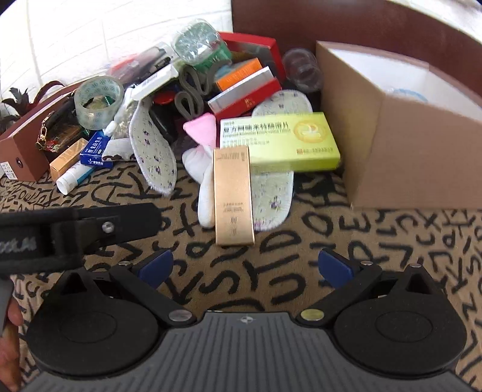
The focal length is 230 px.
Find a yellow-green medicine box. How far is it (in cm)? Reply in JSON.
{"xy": [278, 141], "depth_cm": 21.6}
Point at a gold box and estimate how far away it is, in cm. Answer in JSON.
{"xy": [233, 194], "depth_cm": 17.7}
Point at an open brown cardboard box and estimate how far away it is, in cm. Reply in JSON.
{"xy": [418, 139], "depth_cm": 13.7}
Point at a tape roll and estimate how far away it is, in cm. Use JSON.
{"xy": [98, 100], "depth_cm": 31.8}
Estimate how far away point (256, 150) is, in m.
0.212
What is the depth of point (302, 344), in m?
0.045
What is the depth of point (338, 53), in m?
0.332
